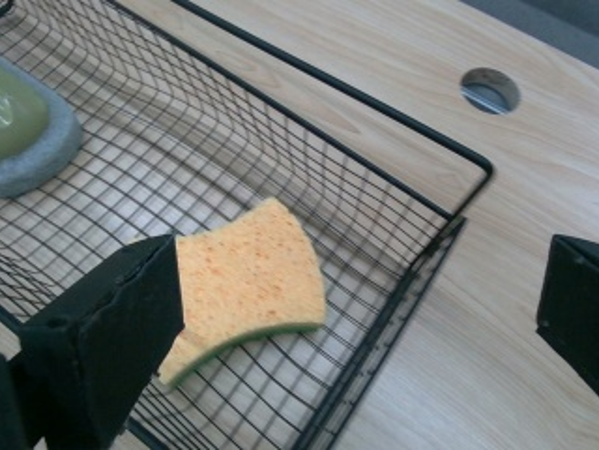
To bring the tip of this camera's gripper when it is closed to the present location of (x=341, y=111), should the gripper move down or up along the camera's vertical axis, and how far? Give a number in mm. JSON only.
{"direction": "up", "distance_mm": 91}

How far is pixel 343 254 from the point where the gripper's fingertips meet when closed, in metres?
0.141

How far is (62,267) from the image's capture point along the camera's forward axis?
0.244 meters

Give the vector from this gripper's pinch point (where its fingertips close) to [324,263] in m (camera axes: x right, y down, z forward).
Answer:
(0.000, 0.017, 0.137)

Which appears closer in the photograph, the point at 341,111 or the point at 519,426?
the point at 519,426

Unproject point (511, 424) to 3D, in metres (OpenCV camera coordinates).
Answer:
(0.115, 0.108, 0.212)

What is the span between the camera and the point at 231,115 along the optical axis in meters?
0.295

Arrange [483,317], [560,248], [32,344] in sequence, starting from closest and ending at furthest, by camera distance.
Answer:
1. [32,344]
2. [560,248]
3. [483,317]

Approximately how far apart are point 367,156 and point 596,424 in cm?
20.8

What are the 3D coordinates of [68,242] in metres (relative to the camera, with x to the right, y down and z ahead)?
(-0.138, 0.011, 0.251)

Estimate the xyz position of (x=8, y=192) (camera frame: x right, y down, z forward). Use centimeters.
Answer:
(-17.6, -2.0, 25.6)

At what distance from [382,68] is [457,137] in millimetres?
83

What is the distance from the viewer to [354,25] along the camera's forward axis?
0.342m

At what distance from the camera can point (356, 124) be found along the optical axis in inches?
11.65

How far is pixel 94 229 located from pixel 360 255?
0.535 feet

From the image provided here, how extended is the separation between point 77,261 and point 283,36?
22.8 cm

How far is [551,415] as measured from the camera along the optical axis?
215 millimetres

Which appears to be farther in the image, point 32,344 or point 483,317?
point 483,317

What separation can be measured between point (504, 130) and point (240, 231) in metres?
0.215

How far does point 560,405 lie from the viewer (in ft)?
0.711

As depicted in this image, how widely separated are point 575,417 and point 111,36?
1.336ft

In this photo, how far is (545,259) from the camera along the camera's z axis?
0.254m

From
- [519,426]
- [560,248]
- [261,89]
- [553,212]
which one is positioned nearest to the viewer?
[560,248]

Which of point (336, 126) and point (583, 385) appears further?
point (336, 126)

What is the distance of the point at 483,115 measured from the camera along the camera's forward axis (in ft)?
0.996

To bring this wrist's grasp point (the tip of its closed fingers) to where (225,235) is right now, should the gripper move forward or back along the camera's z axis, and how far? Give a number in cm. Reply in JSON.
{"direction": "forward", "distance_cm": 11.4}

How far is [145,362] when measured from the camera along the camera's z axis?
0.078 metres
